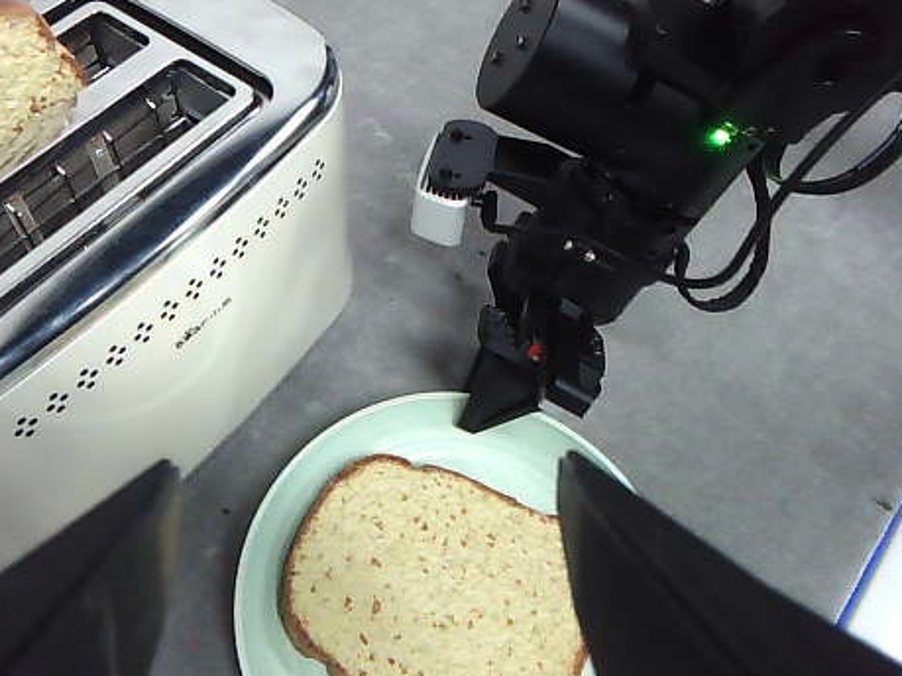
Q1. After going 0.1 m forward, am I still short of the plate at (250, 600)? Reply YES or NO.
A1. YES

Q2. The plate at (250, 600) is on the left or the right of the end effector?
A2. Left

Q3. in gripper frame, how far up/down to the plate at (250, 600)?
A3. 0.228 m down

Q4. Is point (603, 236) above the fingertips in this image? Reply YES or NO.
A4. YES

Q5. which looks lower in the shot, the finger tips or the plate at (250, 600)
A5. The plate at (250, 600)

